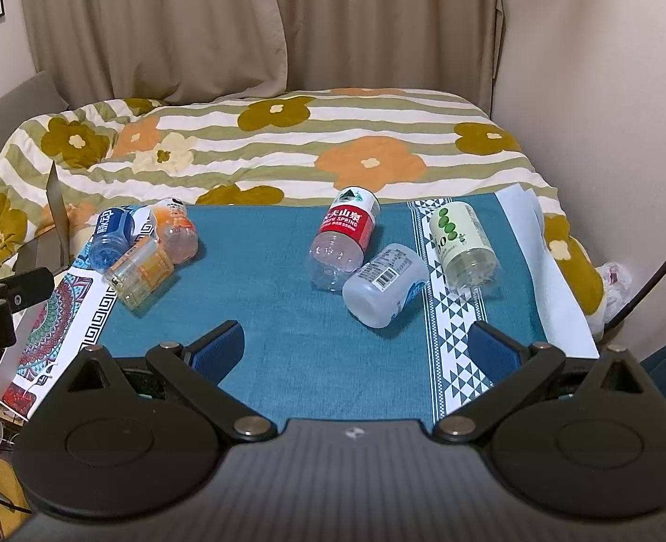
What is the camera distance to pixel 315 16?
115.5cm

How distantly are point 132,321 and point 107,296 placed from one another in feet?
0.235

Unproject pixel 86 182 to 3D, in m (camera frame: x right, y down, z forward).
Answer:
(-0.859, -0.279, 0.958)

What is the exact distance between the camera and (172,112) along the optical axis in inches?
46.69

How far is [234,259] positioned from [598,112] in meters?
0.957

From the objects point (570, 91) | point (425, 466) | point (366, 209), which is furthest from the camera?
point (570, 91)

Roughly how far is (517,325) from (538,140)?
0.977 meters

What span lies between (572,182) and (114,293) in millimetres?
1147

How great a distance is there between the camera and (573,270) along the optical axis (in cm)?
52.5

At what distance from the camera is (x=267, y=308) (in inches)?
15.43

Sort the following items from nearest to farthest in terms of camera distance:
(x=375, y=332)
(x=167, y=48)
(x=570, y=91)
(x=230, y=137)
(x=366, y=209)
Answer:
(x=375, y=332) → (x=366, y=209) → (x=570, y=91) → (x=230, y=137) → (x=167, y=48)

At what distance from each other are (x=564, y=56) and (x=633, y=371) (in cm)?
114.6

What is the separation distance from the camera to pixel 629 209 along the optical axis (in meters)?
0.615

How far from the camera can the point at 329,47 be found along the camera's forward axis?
126.2 cm

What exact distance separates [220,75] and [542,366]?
1601 mm

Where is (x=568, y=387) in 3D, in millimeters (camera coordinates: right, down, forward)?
(63, 33, 75)

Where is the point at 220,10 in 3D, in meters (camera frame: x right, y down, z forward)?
(-0.471, -1.021, 1.057)

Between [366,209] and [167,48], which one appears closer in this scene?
[366,209]

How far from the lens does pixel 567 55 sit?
727 millimetres

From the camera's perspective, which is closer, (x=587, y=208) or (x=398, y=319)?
(x=398, y=319)

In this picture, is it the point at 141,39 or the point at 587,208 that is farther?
the point at 141,39

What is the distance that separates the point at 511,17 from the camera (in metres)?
0.950

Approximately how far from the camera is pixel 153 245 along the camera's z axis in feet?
1.280
